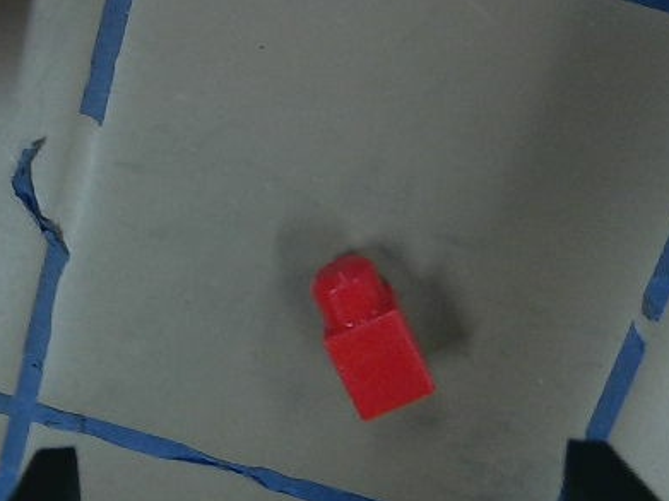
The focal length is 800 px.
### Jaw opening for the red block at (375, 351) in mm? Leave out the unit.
30

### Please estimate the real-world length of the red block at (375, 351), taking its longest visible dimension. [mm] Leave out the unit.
60

